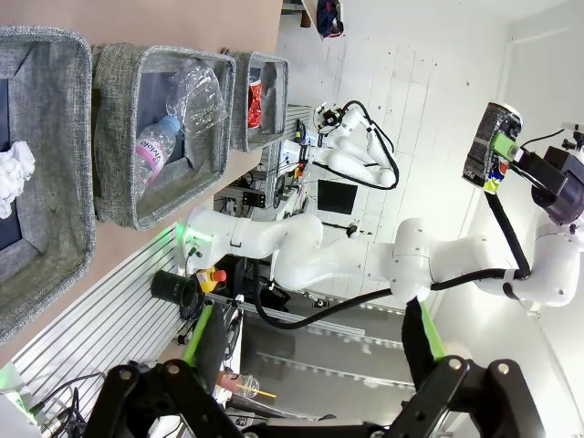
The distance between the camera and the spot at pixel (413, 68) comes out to 10.4 feet.
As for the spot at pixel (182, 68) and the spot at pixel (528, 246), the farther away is the spot at pixel (528, 246).
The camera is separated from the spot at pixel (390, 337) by 12.6 feet.
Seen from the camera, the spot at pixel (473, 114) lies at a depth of 10.4 feet.
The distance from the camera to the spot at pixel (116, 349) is 2.2 feet.
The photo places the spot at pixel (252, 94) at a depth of 2.4 feet.
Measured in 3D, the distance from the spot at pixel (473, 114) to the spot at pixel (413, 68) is 2.7 feet.
